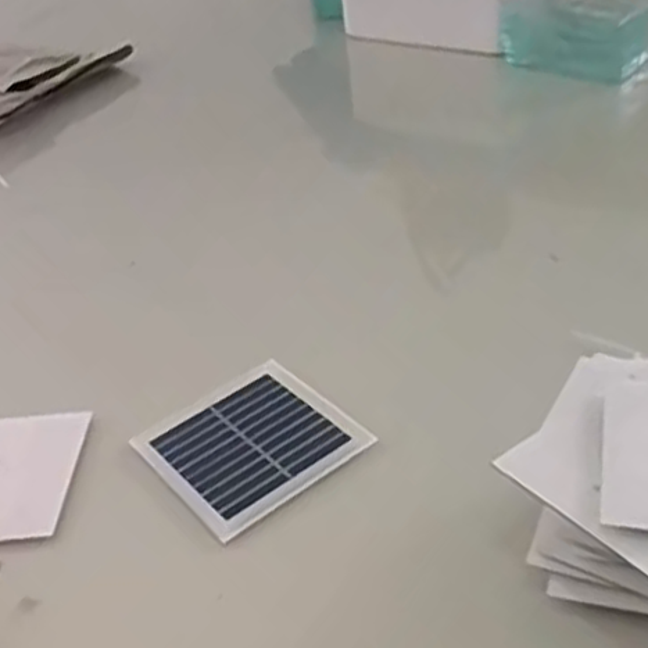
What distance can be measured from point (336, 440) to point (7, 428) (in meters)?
0.18

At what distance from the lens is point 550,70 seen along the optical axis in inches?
33.34

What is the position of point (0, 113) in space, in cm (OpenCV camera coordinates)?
(-31.0, -20.2, 86.6)

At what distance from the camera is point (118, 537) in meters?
0.43

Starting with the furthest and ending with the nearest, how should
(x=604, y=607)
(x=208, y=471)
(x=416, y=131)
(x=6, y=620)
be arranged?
(x=416, y=131) > (x=208, y=471) > (x=6, y=620) > (x=604, y=607)

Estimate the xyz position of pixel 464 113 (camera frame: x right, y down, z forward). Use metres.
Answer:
(0.144, -0.217, 0.918)

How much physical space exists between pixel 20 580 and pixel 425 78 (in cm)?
68.4

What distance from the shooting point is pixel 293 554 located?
408mm

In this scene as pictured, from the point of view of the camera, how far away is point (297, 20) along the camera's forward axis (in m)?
1.17

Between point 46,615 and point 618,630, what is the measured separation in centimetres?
24.4

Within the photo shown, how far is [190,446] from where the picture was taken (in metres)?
0.47

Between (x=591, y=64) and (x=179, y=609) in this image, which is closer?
(x=179, y=609)

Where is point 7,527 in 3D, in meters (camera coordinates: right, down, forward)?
(-0.154, 0.100, 0.444)

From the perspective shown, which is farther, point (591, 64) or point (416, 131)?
point (416, 131)

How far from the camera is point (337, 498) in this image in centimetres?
43.1

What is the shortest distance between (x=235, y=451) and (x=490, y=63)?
571 mm

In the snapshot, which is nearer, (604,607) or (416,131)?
(604,607)

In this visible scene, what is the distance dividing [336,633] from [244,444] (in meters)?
0.13

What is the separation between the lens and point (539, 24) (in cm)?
83.4

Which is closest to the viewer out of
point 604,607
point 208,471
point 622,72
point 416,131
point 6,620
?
point 604,607

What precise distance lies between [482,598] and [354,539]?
6.4 centimetres

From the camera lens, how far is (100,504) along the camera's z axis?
0.45 meters

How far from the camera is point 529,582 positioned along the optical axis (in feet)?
1.23
